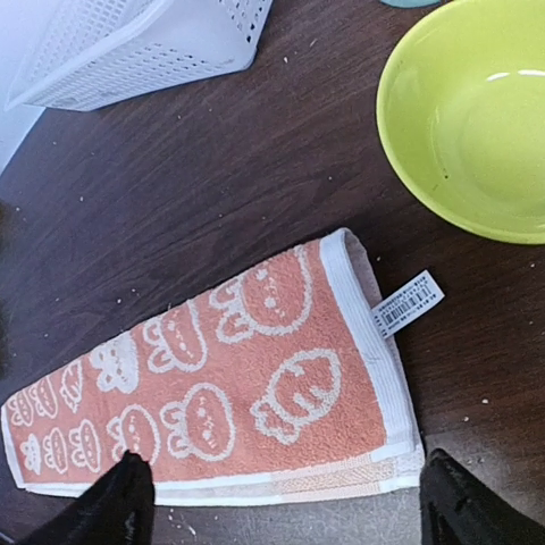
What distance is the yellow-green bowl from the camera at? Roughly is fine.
That's 15 cm.
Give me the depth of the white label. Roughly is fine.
About 17 cm.
